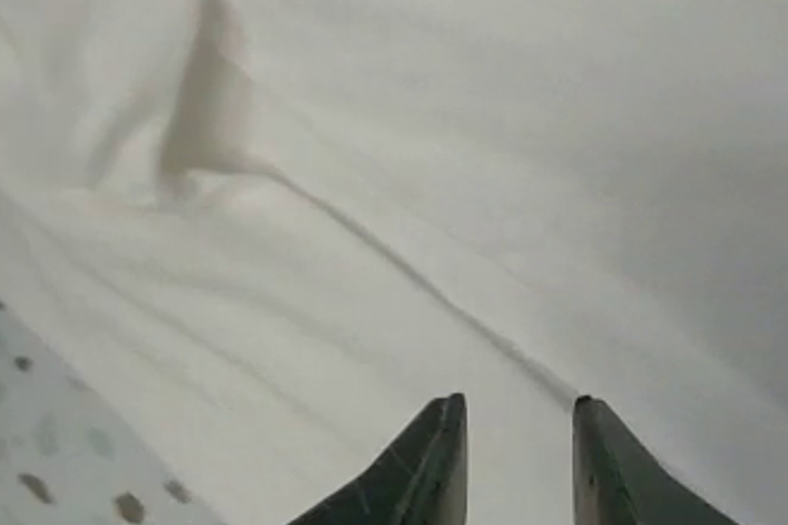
Q: Do we move right or left to line up with the white cloth located at (736, 77)? Use a full sentence.
A: For alignment with the white cloth located at (736, 77), the direction of travel is right.
Q: Report the distance the white cloth located at (736, 77) lies ahead of the fingertips along the gripper's heading. [inches] A rough figure will do. Use a full sentence.
A: The along-axis distance from the fingertips to the white cloth located at (736, 77) works out to 2 inches.
